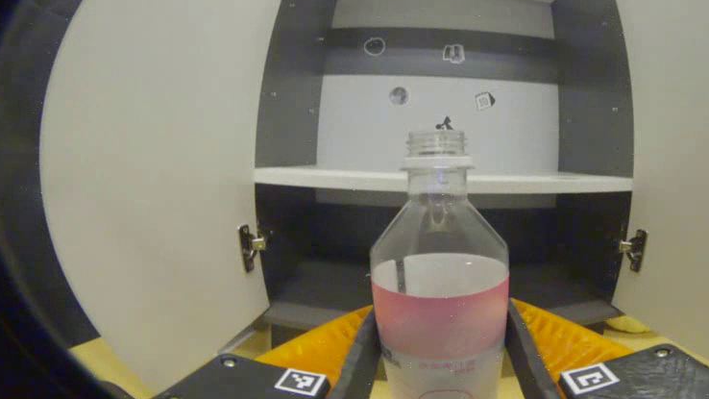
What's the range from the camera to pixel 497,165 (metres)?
0.558 m

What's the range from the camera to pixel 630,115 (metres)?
0.277 m

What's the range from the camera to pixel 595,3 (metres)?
0.293 m

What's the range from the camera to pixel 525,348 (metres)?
0.099 m

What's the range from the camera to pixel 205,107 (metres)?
0.271 m

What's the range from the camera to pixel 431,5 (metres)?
0.518 m

